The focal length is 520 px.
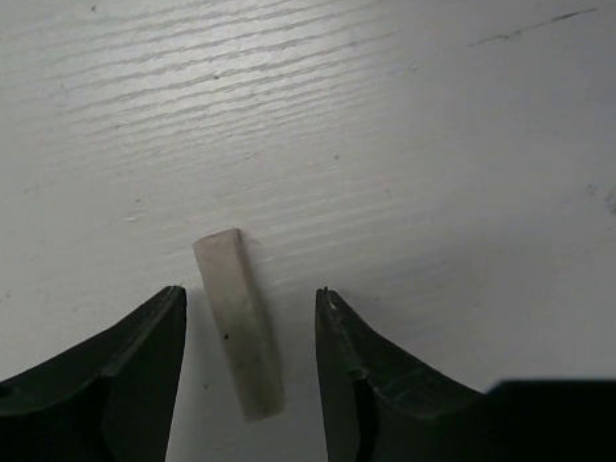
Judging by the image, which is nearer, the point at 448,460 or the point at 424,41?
the point at 448,460

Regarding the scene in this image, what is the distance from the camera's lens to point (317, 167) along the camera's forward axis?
0.16 meters

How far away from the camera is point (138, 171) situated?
0.520ft

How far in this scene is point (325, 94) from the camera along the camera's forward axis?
0.16 m

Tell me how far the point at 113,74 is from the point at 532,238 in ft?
0.45

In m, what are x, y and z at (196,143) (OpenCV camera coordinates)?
(-0.035, -0.027, 0.158)

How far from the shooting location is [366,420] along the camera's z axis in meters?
0.07

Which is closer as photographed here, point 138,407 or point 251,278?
point 138,407

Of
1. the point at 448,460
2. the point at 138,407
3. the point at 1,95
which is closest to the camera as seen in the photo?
the point at 448,460

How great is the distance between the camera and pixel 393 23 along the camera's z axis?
157 millimetres

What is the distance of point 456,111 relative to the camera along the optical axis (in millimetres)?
160

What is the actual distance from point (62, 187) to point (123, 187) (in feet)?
0.07

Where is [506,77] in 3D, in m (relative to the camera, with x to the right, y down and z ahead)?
(0.059, -0.046, 0.159)

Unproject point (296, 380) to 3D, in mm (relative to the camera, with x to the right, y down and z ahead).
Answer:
(-4, 48, 167)

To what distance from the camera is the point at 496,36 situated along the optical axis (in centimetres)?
15.8

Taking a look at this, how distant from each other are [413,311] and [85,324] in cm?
10.5

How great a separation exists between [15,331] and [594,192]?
18.8 centimetres

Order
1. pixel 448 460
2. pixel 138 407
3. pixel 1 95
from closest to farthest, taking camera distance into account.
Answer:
pixel 448 460
pixel 138 407
pixel 1 95

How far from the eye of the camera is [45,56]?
154 mm

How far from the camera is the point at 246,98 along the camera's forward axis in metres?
0.16

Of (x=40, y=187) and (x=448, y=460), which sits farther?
(x=40, y=187)

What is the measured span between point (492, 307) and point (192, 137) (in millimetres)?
107
